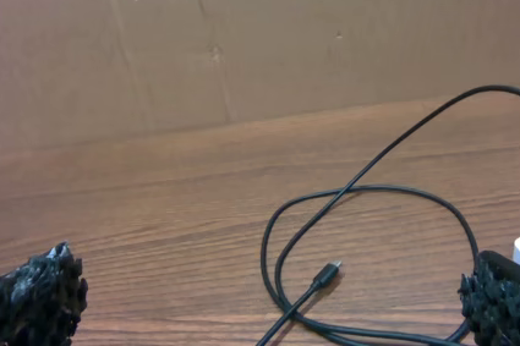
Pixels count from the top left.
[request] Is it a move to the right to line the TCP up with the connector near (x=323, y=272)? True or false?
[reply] True
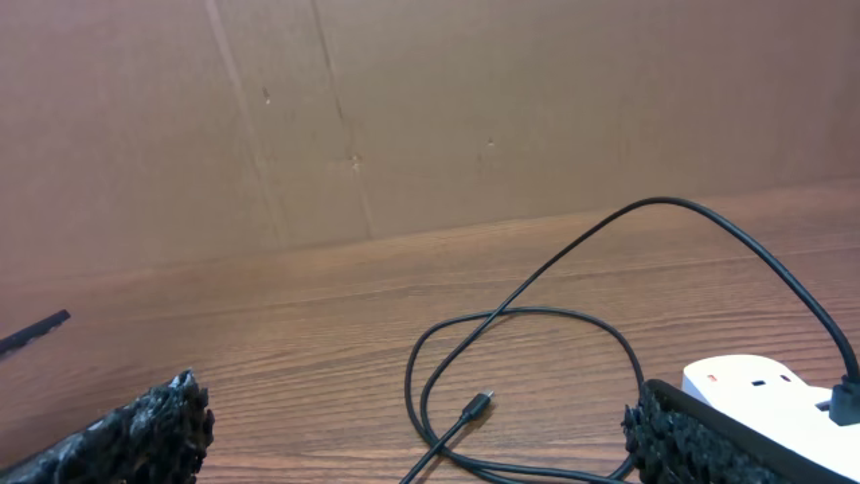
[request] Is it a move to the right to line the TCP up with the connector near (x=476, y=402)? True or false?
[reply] True
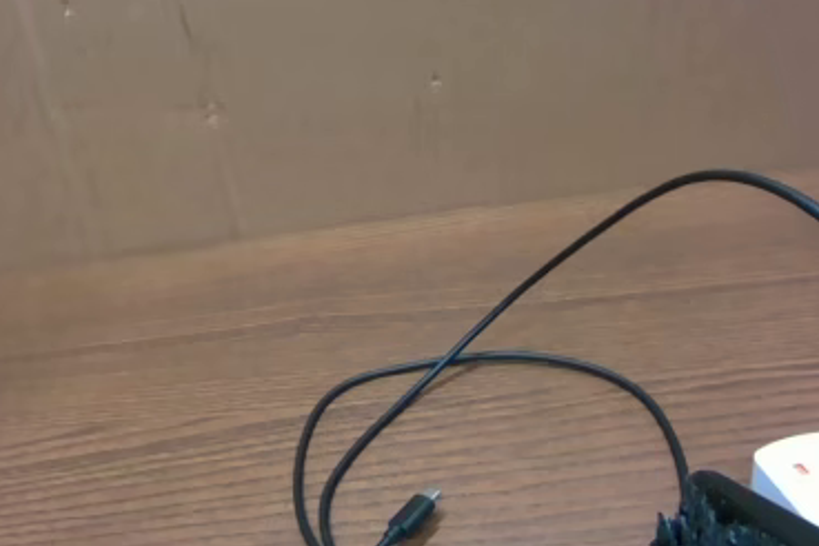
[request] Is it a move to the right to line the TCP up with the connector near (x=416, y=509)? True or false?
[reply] True
